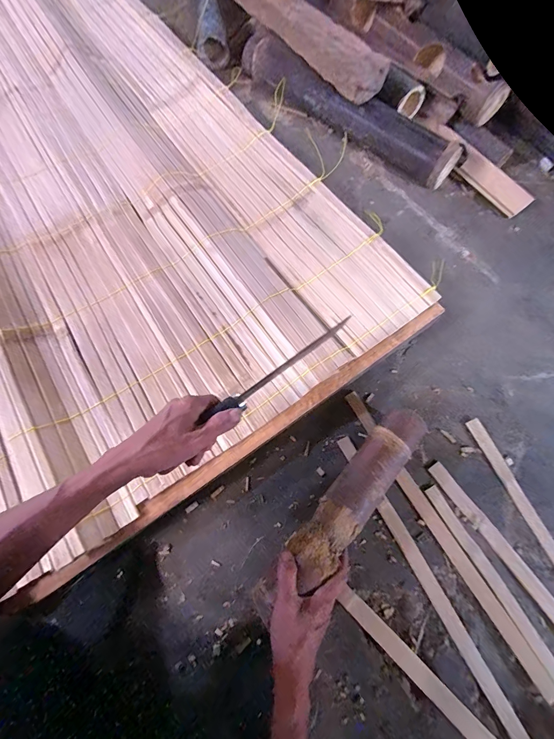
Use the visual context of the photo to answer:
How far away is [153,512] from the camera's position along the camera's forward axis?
0.483 m

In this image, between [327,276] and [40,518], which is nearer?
[40,518]

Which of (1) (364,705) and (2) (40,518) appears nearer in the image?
(2) (40,518)

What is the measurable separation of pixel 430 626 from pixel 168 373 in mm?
550

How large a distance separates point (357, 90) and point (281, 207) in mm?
274

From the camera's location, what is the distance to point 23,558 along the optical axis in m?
0.315

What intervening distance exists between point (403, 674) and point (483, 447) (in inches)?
13.95

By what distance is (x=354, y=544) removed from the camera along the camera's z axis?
1.700ft

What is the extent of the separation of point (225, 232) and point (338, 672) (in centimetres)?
73.2

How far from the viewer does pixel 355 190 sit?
0.742 m

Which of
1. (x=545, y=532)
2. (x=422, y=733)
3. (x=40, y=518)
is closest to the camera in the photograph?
(x=40, y=518)

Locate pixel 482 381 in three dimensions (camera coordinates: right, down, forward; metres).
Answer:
(0.374, 0.021, 0.613)

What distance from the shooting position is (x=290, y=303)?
606mm

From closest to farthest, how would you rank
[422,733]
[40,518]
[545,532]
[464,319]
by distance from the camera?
[40,518]
[422,733]
[545,532]
[464,319]

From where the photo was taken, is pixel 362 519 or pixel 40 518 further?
pixel 362 519

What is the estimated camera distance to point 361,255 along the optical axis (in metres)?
0.638

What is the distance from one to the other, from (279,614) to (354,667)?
0.176m

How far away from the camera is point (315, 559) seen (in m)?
0.436

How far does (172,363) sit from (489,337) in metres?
0.584

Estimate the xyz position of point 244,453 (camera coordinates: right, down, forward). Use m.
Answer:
(-0.049, 0.130, 0.519)

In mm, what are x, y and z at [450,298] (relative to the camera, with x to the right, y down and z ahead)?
(335, -137, 651)

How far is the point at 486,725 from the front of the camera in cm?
44.9

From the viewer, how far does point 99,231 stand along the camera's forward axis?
654 millimetres
